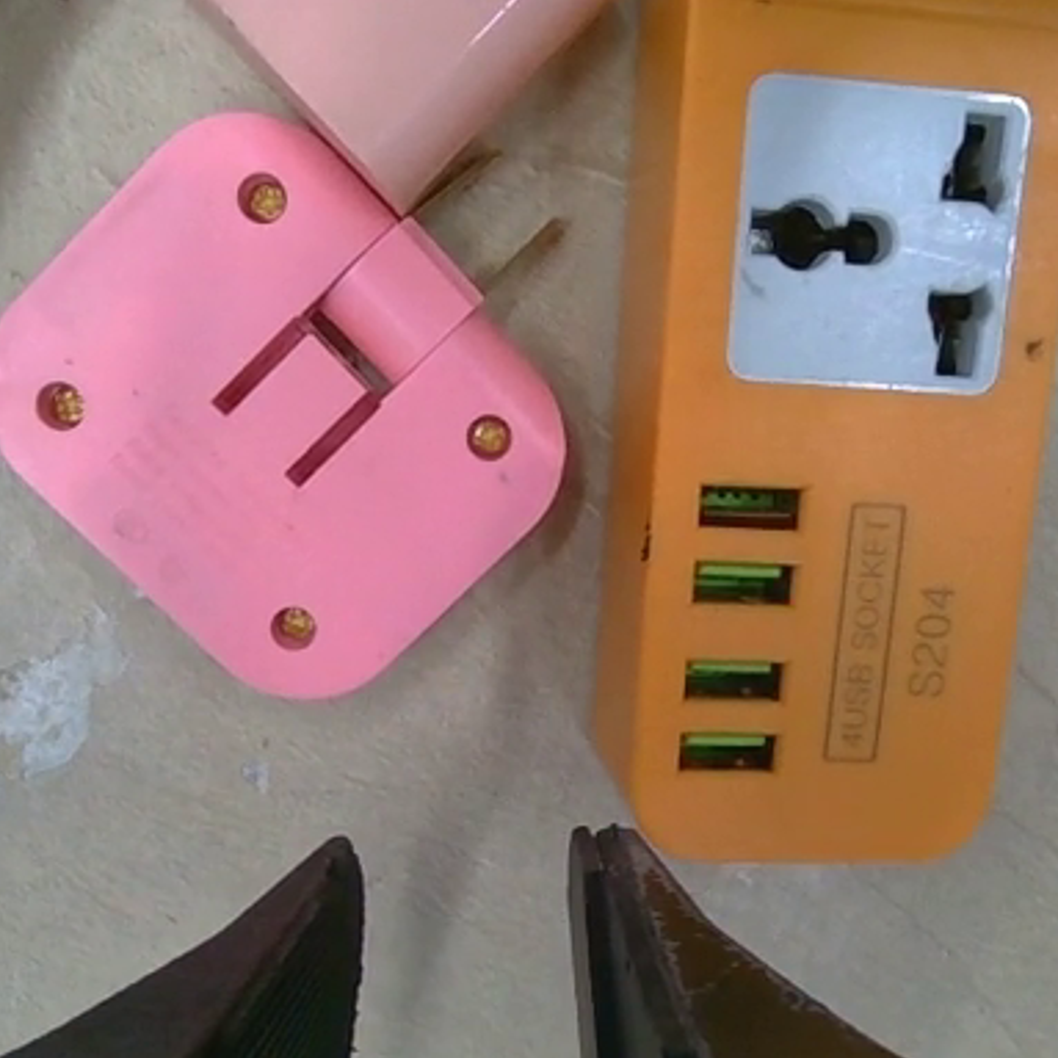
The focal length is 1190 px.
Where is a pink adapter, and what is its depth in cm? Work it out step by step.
Pixel: (274, 412)
Edges: (16, 301), (514, 348)
Size in the image = √((514 − 16)² + (348 − 301)²) = 500 px
True size ≈ 6.1 cm
Distance = focal length × true size / size in the image = 1190 × 6.1 / 500 = 14.5 cm
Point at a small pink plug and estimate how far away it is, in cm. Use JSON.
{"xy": [404, 62], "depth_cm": 13.2}
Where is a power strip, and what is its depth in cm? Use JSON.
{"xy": [860, 111], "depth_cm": 13.3}
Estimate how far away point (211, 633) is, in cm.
15.6
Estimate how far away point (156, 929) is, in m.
0.18
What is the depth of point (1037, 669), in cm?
18.6
